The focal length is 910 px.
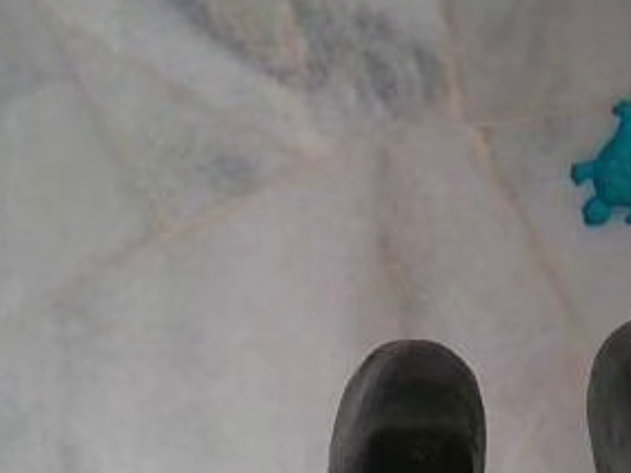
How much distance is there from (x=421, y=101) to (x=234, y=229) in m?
0.172

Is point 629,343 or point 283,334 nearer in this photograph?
point 629,343

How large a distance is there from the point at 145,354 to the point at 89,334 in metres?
0.048

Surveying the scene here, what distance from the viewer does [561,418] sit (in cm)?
63.0

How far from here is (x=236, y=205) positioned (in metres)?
0.720

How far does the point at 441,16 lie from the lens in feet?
2.310

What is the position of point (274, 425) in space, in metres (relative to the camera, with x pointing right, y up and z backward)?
(-0.030, -0.142, -0.685)

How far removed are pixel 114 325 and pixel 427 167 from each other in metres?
0.269

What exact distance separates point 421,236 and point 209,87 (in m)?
0.203

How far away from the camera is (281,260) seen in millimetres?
704

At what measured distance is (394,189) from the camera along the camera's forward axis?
2.264 feet

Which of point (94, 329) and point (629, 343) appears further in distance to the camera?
point (94, 329)

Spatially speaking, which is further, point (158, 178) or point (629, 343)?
point (158, 178)

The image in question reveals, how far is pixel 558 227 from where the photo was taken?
25.71 inches

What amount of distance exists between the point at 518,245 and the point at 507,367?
91mm

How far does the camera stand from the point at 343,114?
0.710m

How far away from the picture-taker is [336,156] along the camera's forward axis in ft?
2.317

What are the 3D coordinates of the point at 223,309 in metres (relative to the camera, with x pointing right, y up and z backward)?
(-0.068, -0.057, -0.710)

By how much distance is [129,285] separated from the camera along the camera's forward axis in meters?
0.733

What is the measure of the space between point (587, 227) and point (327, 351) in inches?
8.42

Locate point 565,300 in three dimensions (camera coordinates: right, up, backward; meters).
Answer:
(0.181, -0.046, -0.643)
